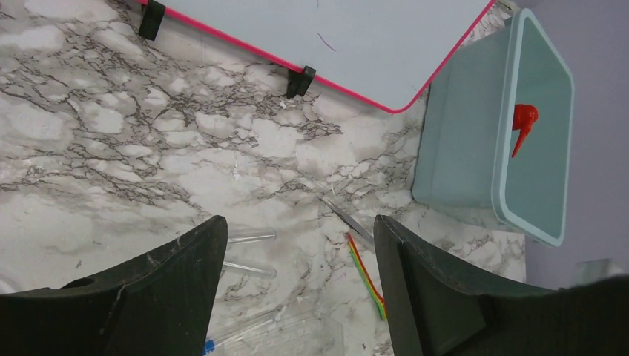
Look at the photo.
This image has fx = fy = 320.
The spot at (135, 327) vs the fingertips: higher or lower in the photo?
lower
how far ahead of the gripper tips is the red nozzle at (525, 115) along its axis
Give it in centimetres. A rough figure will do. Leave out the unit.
25
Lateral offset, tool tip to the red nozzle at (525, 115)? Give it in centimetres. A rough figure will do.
right by 28
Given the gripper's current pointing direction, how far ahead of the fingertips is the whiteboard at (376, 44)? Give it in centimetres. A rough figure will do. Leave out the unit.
26
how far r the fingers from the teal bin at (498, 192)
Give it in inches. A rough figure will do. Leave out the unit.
12
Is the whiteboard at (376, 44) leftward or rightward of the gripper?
right
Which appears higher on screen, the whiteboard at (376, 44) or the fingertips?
the whiteboard at (376, 44)
